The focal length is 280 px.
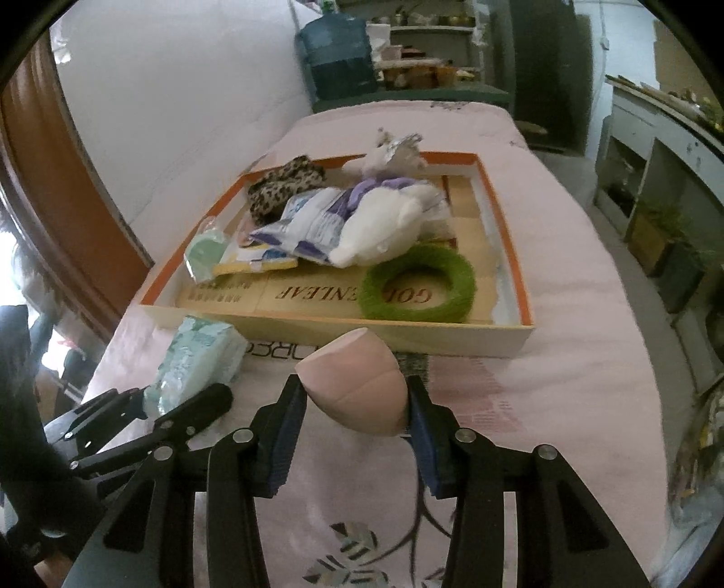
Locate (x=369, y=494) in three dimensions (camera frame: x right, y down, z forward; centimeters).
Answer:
(0.6, 9.3, 11.8)

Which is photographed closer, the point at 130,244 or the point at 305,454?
the point at 305,454

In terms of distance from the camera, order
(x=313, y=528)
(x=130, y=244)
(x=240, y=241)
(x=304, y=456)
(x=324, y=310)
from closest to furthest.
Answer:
(x=313, y=528) → (x=304, y=456) → (x=324, y=310) → (x=240, y=241) → (x=130, y=244)

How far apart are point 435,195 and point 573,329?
0.447ft

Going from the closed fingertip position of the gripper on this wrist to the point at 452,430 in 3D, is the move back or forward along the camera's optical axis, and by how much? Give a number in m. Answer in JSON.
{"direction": "back", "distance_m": 0.050}

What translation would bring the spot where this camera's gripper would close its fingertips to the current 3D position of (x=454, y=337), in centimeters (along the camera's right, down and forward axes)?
(5.0, -2.1, 1.2)

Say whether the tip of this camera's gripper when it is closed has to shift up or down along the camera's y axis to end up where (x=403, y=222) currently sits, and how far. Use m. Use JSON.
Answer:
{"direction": "up", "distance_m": 0.082}

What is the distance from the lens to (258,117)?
53.8cm

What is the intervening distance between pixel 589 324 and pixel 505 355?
0.260 feet

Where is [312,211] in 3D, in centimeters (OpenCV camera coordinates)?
(-3.2, -7.0, 19.1)

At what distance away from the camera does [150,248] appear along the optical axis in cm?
29.6

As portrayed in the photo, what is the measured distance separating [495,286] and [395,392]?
4.78 inches

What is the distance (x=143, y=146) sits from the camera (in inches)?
9.81

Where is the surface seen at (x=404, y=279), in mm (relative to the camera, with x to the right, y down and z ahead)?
(33, -21, 198)

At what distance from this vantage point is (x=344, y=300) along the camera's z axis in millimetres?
198

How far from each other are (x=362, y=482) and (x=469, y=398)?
0.240 feet

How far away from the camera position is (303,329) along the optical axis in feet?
0.53

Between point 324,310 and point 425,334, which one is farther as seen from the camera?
point 324,310

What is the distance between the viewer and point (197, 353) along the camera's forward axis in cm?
14.0

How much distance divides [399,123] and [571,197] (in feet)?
1.18

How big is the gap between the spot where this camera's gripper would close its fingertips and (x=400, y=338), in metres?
0.04

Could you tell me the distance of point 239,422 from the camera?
0.15 metres

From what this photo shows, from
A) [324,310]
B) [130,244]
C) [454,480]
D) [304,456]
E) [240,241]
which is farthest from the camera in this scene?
[130,244]

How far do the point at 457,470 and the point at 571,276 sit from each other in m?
0.19

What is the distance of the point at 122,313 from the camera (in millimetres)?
257

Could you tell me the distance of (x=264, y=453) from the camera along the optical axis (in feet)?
0.23

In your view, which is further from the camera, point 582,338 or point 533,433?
point 582,338
